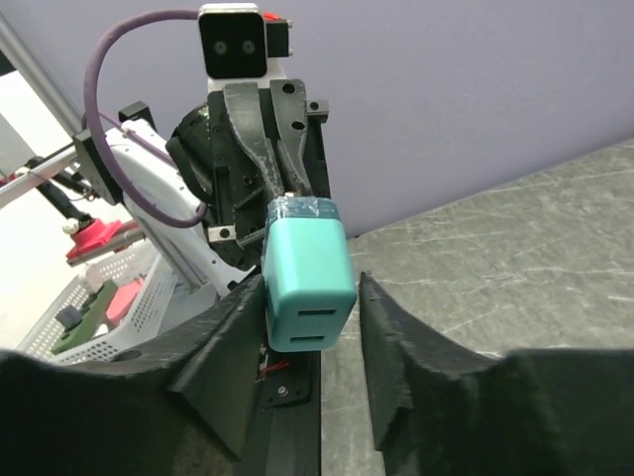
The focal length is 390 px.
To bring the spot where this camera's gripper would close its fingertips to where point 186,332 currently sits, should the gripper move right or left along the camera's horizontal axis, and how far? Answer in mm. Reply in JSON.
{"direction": "left", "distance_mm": 27}

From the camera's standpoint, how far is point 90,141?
0.427 metres

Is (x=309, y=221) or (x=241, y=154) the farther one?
(x=241, y=154)

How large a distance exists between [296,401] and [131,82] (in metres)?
0.574

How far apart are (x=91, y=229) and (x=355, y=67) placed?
44.40 inches

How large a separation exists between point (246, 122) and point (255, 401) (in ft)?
1.399

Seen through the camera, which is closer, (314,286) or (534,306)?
(314,286)

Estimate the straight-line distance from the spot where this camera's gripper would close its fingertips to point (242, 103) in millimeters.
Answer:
131

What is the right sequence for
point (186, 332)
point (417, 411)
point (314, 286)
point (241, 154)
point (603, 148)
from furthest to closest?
1. point (603, 148)
2. point (241, 154)
3. point (314, 286)
4. point (186, 332)
5. point (417, 411)

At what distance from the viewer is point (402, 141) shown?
72.6cm

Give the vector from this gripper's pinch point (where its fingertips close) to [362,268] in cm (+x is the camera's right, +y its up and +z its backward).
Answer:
(7.1, -3.8, -53.3)

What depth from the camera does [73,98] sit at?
0.658m

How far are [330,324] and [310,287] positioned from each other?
2.1 centimetres

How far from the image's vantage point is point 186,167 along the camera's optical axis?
323 mm

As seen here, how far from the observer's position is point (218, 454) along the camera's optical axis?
8.6cm

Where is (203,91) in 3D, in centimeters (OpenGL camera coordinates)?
(-20.7, 24.7, -66.2)

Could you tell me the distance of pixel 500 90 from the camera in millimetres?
680

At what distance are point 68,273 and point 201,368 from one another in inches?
66.86

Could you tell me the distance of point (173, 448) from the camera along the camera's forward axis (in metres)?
0.067

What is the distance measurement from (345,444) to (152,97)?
61.6 centimetres

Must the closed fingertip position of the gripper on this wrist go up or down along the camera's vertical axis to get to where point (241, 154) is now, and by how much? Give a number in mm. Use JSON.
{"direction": "up", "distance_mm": 68}

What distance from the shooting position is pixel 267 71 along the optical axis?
267mm

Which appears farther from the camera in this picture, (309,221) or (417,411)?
(309,221)

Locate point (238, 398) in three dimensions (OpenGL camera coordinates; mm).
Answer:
(-23, -43, -103)

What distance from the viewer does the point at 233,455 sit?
0.097 metres

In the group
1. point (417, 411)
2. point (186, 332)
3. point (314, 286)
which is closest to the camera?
point (417, 411)

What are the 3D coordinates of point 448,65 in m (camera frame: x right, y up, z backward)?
(0.211, 0.289, -0.658)
